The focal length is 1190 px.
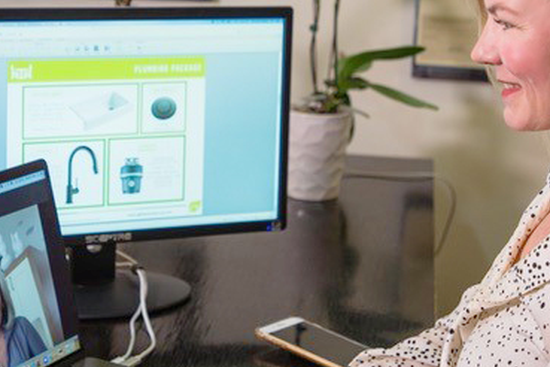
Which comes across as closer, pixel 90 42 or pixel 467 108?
pixel 90 42

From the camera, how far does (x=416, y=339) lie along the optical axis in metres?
1.44

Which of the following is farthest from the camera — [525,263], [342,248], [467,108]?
[467,108]

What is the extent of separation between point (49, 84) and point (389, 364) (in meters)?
0.60

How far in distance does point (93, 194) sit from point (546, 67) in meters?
0.72

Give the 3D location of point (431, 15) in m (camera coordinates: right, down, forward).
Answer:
(0.32, -0.34, 2.44)

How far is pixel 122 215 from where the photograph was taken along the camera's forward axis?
1.68m

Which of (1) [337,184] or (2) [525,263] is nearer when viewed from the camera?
(2) [525,263]

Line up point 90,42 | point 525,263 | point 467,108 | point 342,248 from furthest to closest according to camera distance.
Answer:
point 467,108
point 342,248
point 90,42
point 525,263

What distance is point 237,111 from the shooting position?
174cm

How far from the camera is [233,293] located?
1.75m

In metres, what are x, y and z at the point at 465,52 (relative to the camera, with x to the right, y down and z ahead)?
(0.39, -0.27, 2.46)

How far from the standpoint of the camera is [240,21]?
1722mm

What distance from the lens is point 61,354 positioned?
4.47ft

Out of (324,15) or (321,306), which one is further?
(324,15)

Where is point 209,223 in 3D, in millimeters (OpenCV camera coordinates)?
(-97, 58, 1753)

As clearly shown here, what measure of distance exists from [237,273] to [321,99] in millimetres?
537

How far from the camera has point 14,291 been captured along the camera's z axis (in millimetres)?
1294

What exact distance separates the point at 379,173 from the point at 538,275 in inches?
49.3

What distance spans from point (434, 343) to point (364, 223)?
0.71 meters

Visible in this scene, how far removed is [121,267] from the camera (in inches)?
71.3

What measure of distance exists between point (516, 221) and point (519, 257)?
46.0 inches

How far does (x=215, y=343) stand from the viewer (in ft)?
5.05
